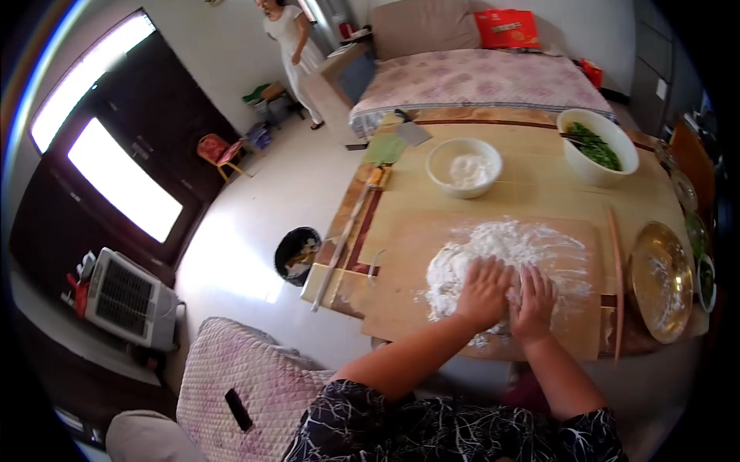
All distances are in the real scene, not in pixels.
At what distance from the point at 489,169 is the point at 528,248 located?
247mm

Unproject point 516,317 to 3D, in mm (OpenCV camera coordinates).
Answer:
(242, 147, 314)

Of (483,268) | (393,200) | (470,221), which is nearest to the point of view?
(483,268)

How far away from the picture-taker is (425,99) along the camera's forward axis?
1.128m

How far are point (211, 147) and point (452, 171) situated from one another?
2473 millimetres

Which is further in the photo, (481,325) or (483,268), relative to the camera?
(483,268)

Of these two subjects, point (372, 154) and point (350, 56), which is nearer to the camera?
point (372, 154)

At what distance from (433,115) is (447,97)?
35.7 centimetres

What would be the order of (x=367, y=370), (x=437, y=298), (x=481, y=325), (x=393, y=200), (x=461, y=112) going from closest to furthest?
(x=367, y=370) → (x=481, y=325) → (x=437, y=298) → (x=393, y=200) → (x=461, y=112)

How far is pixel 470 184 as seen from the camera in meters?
0.588

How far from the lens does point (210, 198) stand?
224.3cm

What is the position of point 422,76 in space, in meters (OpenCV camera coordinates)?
(0.339, -0.965, 1.252)

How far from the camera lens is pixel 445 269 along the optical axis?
456 millimetres

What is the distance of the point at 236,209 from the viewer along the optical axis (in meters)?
1.900

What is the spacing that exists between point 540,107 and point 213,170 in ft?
9.664

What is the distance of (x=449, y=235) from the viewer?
21.50 inches

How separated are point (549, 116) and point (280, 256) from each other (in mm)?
1360

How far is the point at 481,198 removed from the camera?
1.888ft

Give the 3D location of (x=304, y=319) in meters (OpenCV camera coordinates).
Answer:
(-0.485, 0.686, 1.639)

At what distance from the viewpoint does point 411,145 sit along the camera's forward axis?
820 mm

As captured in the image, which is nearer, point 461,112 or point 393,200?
point 393,200

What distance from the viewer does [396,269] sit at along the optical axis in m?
0.563

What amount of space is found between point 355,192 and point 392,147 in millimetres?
235
